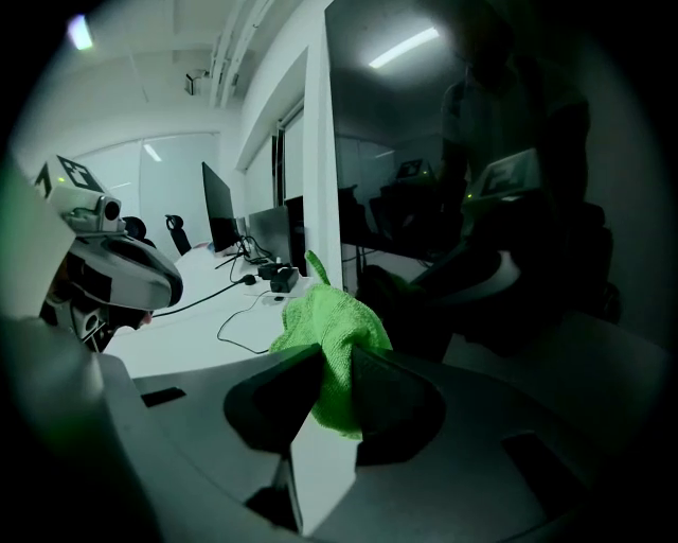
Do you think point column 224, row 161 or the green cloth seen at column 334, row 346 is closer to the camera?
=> green cloth seen at column 334, row 346
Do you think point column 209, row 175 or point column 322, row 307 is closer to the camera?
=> point column 322, row 307
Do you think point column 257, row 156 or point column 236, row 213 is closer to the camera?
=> point column 257, row 156
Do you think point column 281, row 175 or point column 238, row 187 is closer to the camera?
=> point column 281, row 175
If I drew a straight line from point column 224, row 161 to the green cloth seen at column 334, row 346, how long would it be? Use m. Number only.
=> 2.78
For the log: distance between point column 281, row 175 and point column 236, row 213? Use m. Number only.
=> 1.38
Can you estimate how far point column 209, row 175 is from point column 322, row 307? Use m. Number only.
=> 0.76
